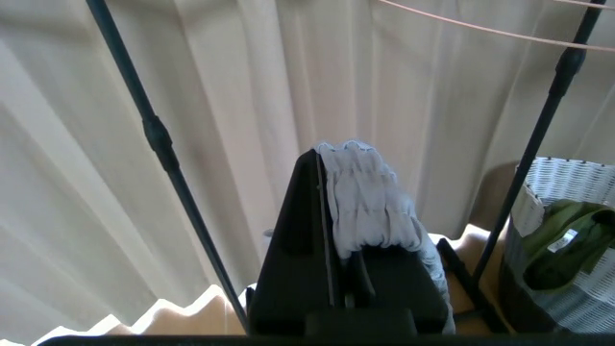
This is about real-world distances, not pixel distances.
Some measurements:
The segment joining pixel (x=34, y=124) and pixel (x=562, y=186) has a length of 1225 mm.
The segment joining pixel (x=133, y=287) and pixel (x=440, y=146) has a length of 930 mm.
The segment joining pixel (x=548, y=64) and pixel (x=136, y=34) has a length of 812 mm.
